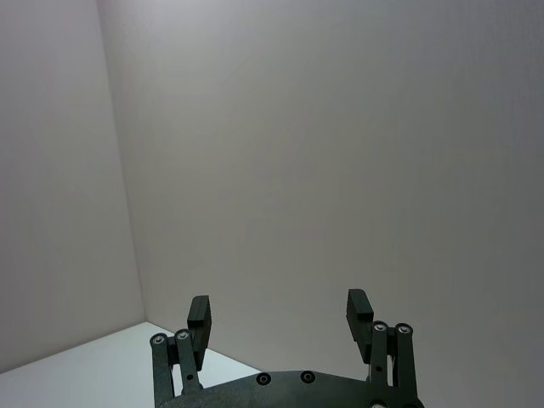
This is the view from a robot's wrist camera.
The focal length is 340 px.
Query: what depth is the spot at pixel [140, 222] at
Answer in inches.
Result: Its depth is about 32 in.
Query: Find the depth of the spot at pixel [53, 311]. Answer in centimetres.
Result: Approximately 72 cm.
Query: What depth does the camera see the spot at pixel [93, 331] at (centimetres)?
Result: 78 cm, roughly.
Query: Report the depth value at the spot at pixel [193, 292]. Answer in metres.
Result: Estimated at 0.68 m.
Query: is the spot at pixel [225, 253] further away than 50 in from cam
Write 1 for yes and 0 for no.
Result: 0
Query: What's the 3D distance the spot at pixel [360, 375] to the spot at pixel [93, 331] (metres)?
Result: Estimated: 0.65 m.
